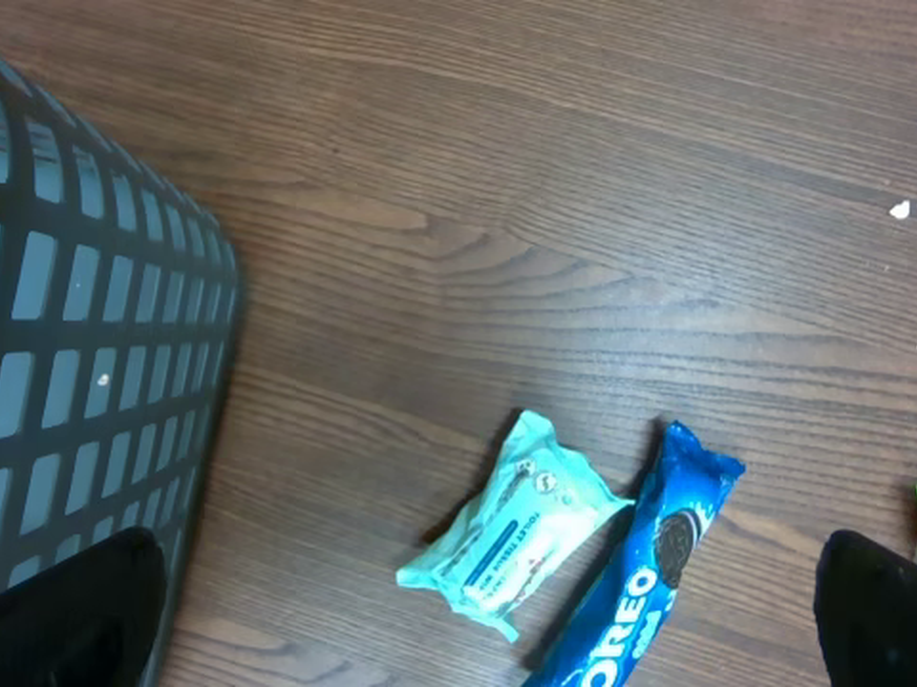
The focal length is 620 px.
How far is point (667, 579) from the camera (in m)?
0.350
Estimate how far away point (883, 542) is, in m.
0.383
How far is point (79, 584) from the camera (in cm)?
7.4
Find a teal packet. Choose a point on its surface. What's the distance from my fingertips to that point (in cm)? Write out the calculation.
Where the fingertips would meet: pixel (477, 564), depth ~ 9.5 cm
Teal packet: pixel (545, 504), depth ~ 35.7 cm
Forward = object depth - fingertip depth = 35.7 - 9.5 = 26.2 cm
Right of the fingertips ~ 3.7 cm
Down from the fingertips ~ 5.8 cm
Straight-line distance = sqrt(forward**2 + right**2 + down**2) = sqrt(26.2**2 + 3.7**2 + 5.8**2) = 27.1 cm
